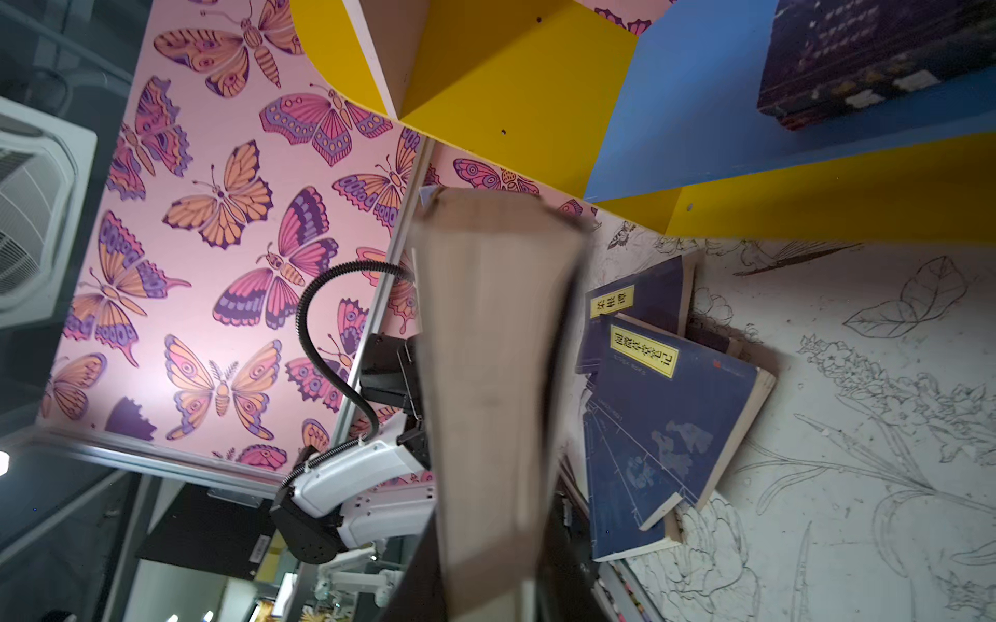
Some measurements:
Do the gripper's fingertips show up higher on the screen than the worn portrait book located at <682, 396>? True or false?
false
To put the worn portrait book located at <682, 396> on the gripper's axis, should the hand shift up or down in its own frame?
down
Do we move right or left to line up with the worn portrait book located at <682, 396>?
right
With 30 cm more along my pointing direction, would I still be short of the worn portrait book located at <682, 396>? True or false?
false
